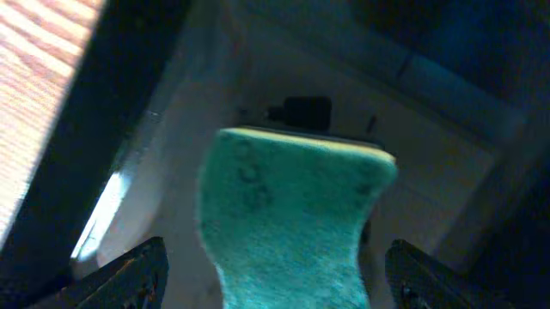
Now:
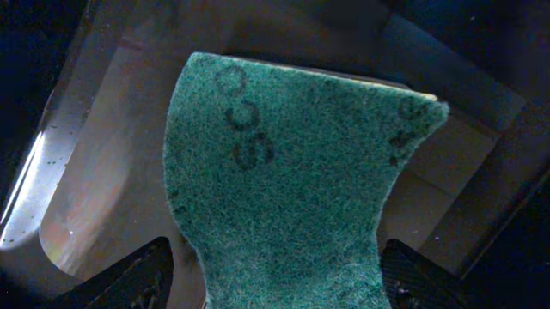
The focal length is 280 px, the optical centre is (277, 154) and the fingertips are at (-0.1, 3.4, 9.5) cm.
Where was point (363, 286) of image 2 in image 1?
[345, 302]
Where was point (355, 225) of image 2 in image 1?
[334, 251]
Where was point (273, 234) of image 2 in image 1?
[273, 257]
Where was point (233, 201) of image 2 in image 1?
[244, 232]
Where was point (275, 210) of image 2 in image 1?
[274, 239]
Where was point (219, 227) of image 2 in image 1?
[235, 251]
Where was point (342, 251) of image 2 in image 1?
[326, 271]
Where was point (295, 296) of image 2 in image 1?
[290, 306]
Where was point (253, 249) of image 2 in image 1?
[258, 268]
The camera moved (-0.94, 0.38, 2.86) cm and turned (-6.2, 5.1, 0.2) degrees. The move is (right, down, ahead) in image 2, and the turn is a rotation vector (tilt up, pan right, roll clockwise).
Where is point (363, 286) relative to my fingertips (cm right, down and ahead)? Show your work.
In image 1: (345, 302)
Lens distortion: small
Without the rotation = (345, 302) rotated by (6.2, -5.1, -0.2) degrees = (317, 263)
Shift in x = 317 − 363 = -46 px
Pixels from centre = 317 − 277 = 40 px
Depth = (focal length × move right − pixels from centre × move ahead) / shift = (280 × (-0.94) − 40 × 2.86) / (-46) = (-263.2 − 114.4) / (-46) = -377.6 / (-46) = 8.2 cm
Right of the camera = (x − centre x) × depth / focal length = (363 − 277) × 8.2 / 280 = 2.5 cm
Down from the camera = (y − centre y) × depth / focal length = (286 − 154) × 8.2 / 280 = 3.9 cm
From the fingertips = (right, down, depth) − fingertips = (2.5, 3.9, 8.2) − (-0.1, 3.4, 9.5) = (2.6, 0.5, -1.3) cm
Between the fingers? maybe
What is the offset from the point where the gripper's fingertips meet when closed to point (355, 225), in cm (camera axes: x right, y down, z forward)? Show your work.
In image 1: (334, 251)
Lens distortion: small
Without the rotation = (334, 251) rotated by (6.2, -5.1, -0.2) degrees = (307, 217)
Shift in x = 307 − 355 = -48 px
Pixels from centre = 307 − 277 = 30 px
Depth = (focal length × move right − pixels from centre × move ahead) / shift = (280 × (-0.94) − 30 × 2.86) / (-48) = (-263.2 − 85.8) / (-48) = -349 / (-48) = 7.3 cm
Right of the camera = (x − centre x) × depth / focal length = (355 − 277) × 7.3 / 280 = 2.0 cm
Down from the camera = (y − centre y) × depth / focal length = (225 − 154) × 7.3 / 280 = 1.9 cm
From the fingertips = (right, down, depth) − fingertips = (2.0, 1.9, 7.3) − (-0.1, 3.4, 9.5) = (2.1, -1.5, -2.2) cm
Between the fingers? no
